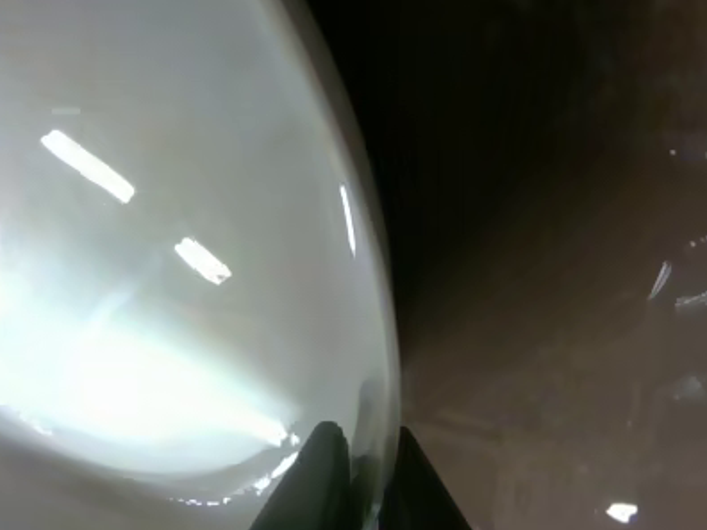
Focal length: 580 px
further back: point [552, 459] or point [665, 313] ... point [552, 459]
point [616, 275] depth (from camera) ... 7.5 cm
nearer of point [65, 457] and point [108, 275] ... point [108, 275]
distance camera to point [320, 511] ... 6.6 cm
